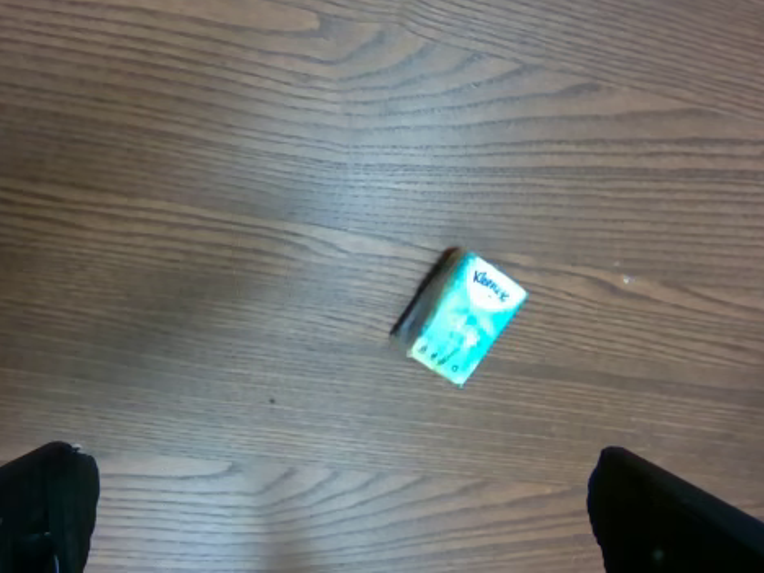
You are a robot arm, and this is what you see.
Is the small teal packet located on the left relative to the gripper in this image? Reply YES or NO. NO
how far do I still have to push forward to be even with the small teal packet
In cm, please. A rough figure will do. 21 cm
